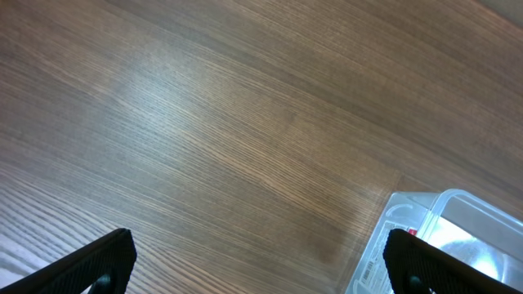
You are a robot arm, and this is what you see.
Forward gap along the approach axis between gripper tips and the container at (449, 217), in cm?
Something like 20.7 cm.
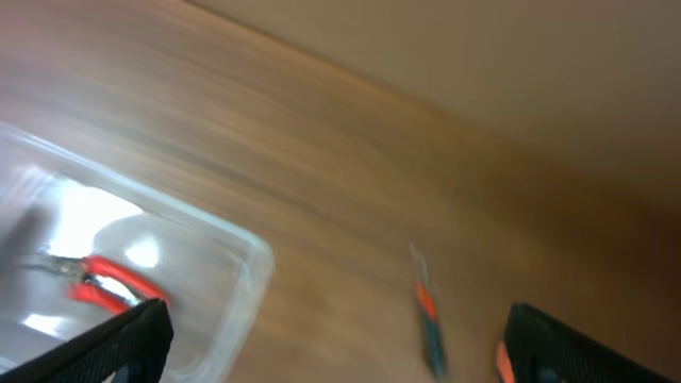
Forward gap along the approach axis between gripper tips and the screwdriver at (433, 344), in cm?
Something like 24.0 cm.
